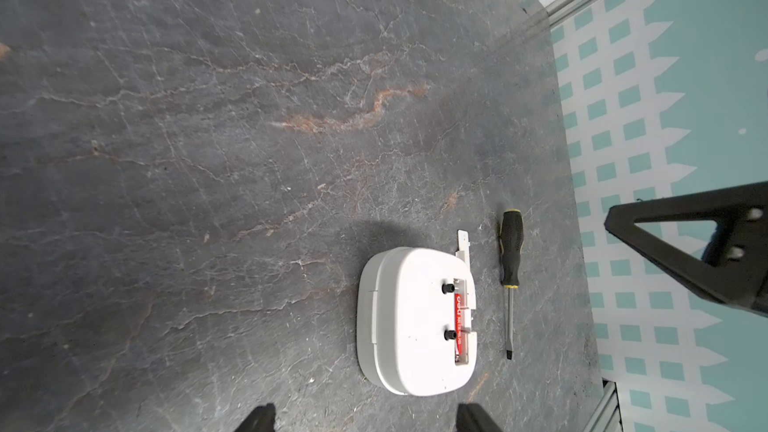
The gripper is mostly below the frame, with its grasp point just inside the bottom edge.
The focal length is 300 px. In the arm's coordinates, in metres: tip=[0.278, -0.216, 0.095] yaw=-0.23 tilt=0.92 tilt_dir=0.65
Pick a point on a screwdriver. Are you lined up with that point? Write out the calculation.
Screwdriver: at (512, 219)
Where the gripper would land if lowered vertically: (361, 424)
Error right in the image ≈ 0.265 m
Error up in the image ≈ 0.132 m
Image right, in the arm's axes = (cos(yaw), sin(yaw)) = (cos(-0.23), sin(-0.23)) = (0.974, -0.228)
Image up, in the arm's axes = (-sin(yaw), cos(yaw)) = (0.228, 0.974)
Move = error right × image right + error up × image up = 0.265 × (0.974, -0.228) + 0.132 × (0.228, 0.974) = (0.288, 0.068) m
Goal = tip + move = (0.278, -0.216) + (0.288, 0.068) = (0.566, -0.148) m
Length of the move = √(0.288² + 0.068²) = 0.296 m
Lined up (within 0.02 m)? 0.296 ≥ 0.02, so no
